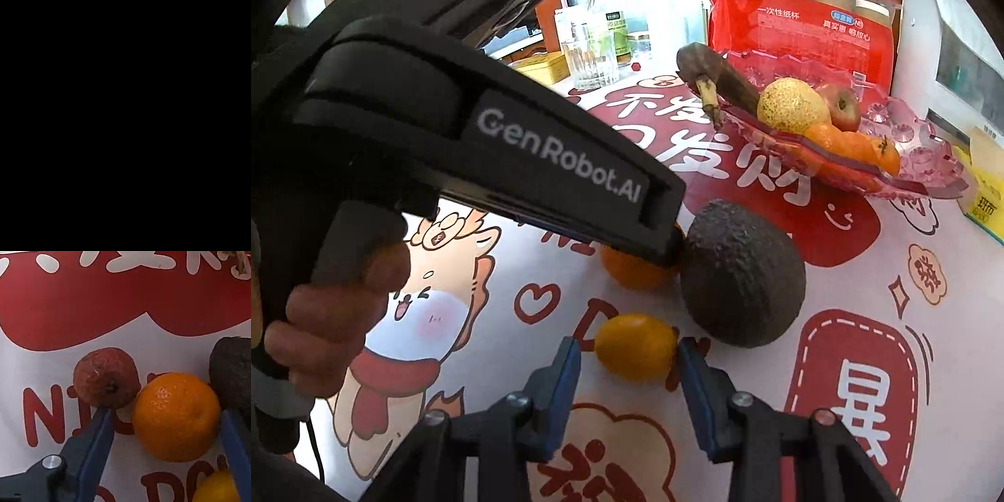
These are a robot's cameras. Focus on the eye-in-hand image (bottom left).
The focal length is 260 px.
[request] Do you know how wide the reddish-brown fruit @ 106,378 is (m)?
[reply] Around 0.032 metres across.
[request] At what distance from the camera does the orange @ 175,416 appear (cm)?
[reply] The depth is 11.0 centimetres.
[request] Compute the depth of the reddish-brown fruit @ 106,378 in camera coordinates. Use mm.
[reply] Close to 116 millimetres.
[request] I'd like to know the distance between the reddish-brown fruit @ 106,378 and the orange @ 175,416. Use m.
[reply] Around 0.035 metres.
